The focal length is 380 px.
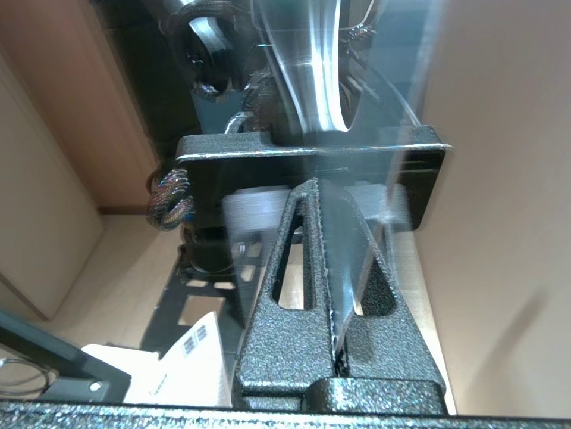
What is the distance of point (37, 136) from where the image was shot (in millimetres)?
1336

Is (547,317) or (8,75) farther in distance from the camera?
(8,75)

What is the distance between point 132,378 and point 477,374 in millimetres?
720

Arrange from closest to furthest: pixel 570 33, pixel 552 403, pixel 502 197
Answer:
pixel 570 33 → pixel 552 403 → pixel 502 197

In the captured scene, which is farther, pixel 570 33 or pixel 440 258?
pixel 440 258

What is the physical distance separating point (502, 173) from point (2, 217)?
4.538ft

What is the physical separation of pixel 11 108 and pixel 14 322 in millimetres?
1303

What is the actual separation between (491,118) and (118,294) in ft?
4.201

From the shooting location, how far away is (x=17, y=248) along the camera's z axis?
124.0 centimetres

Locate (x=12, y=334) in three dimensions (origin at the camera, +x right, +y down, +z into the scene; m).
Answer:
(-0.178, 0.078, 0.245)

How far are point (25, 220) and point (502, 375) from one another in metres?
1.419

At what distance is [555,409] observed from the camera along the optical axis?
1.623 feet

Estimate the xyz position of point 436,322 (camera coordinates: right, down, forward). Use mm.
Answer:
(419, 300, 1056)

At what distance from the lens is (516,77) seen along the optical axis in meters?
0.550

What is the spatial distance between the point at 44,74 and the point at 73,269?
0.707m

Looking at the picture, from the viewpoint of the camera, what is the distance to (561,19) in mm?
439

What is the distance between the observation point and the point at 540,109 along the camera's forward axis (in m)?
0.493

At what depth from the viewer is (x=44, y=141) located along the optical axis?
1.362m

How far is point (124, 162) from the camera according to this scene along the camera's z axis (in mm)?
1470

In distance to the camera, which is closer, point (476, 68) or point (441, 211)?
point (476, 68)

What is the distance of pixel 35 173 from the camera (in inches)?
52.08

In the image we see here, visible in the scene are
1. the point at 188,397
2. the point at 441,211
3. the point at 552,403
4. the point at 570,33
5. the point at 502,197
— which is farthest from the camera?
the point at 441,211

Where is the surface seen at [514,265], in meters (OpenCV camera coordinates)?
(0.354, 0.079, 0.588)
